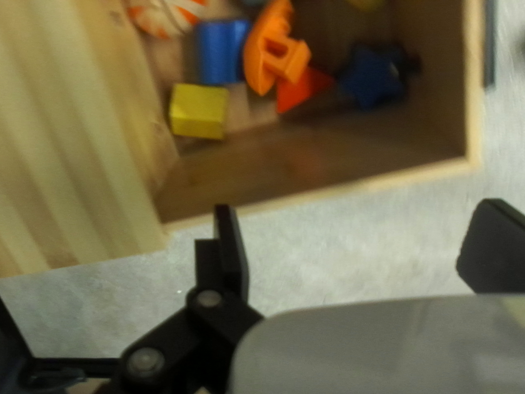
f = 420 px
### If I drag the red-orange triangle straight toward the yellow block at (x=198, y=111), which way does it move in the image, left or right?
left

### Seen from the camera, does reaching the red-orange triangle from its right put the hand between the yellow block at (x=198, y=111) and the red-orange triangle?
no

